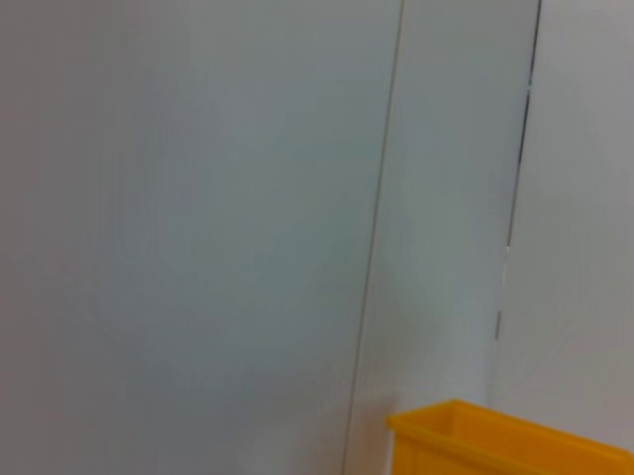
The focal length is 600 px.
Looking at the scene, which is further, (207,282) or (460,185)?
(460,185)

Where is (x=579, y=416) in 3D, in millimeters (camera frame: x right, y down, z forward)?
(387, 255, 879)

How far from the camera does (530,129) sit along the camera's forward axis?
924 mm

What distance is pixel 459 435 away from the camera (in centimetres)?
66.3

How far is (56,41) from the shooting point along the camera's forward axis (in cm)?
34.6

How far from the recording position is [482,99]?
2.617 feet

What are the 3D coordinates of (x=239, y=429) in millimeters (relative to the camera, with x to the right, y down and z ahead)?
(-58, 156, 498)

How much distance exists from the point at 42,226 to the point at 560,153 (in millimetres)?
770

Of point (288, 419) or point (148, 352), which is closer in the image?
point (148, 352)

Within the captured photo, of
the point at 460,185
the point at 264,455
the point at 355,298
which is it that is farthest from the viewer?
the point at 460,185

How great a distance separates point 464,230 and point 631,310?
26.9 cm

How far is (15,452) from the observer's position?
35.4cm

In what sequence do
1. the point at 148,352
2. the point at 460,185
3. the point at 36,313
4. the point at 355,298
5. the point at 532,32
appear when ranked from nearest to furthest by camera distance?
the point at 36,313
the point at 148,352
the point at 355,298
the point at 460,185
the point at 532,32

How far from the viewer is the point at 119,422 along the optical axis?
40.7 cm

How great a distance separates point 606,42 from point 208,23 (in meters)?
0.68

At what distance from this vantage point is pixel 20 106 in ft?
1.10

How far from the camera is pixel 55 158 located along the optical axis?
35.3 centimetres

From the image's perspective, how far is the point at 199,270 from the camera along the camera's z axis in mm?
445

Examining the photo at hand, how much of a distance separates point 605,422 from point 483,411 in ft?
1.04

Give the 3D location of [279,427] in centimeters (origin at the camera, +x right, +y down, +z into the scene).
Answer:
(-2.7, 16.6, 53.8)

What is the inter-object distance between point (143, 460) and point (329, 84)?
0.34 metres

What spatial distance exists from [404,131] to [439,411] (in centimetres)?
30.3

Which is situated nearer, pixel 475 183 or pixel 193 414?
pixel 193 414
